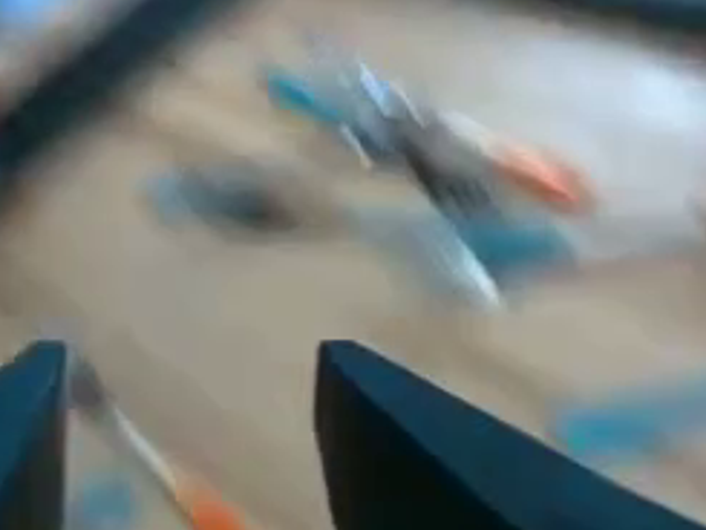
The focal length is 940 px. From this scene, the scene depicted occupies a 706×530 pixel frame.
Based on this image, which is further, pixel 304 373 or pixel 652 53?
pixel 652 53

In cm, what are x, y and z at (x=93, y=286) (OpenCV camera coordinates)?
(-14.6, 1.3, 51.9)

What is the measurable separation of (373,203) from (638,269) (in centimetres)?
13.4

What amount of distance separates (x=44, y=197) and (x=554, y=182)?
30.3 centimetres

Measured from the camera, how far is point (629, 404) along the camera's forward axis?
421mm

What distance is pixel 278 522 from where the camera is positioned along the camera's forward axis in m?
0.408

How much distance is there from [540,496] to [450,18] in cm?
56.9

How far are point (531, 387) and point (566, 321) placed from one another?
0.126ft

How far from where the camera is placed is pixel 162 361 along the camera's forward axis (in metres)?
0.475

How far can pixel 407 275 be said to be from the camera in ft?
1.597

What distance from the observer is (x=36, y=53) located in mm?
695

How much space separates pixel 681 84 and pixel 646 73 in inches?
0.76

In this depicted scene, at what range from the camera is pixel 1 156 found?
596mm

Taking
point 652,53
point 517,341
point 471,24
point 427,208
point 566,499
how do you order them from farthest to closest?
1. point 471,24
2. point 652,53
3. point 427,208
4. point 517,341
5. point 566,499

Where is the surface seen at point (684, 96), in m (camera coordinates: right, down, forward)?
(0.165, -0.088, 0.534)

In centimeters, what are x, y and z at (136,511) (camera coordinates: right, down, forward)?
(-9.8, 11.2, 42.0)

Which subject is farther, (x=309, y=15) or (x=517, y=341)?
(x=309, y=15)

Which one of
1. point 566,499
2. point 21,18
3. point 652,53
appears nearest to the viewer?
point 566,499

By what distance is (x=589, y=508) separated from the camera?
0.076 m

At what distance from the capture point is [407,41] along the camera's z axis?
61.0cm

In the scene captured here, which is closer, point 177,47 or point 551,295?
point 551,295

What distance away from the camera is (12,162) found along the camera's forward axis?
590mm

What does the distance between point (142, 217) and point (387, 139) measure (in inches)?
5.84
